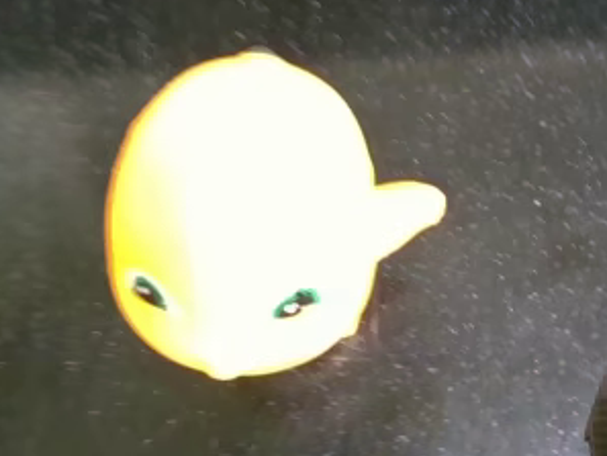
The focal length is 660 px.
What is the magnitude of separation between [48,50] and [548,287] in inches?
9.67

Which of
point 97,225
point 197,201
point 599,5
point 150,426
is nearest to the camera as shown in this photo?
point 197,201

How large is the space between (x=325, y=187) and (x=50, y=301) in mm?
173

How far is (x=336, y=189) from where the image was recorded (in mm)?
138

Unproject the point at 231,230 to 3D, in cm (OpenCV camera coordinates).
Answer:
(-1.4, 0.0, 12.5)

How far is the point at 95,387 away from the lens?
9.91 inches

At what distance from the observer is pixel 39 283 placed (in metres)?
0.267

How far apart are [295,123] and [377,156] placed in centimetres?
14.6

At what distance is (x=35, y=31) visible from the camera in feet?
1.025

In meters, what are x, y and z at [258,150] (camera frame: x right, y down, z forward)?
(-0.009, -0.015, 0.130)

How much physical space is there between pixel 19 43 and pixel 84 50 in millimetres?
35

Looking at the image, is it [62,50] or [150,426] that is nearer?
[150,426]

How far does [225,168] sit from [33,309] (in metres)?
0.173

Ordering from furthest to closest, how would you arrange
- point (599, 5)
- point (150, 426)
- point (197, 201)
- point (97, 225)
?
1. point (599, 5)
2. point (97, 225)
3. point (150, 426)
4. point (197, 201)

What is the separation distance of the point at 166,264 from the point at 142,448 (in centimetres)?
14.2

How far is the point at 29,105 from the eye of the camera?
298 mm

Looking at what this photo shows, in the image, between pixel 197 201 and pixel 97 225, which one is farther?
pixel 97 225

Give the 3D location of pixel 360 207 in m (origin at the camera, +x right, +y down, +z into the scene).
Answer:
(0.012, -0.005, 0.144)

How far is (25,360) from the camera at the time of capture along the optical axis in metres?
0.256

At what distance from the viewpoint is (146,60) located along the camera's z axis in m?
0.302

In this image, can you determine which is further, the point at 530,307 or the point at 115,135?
the point at 115,135

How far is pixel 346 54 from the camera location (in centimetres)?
29.6

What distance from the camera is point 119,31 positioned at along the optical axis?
309 millimetres
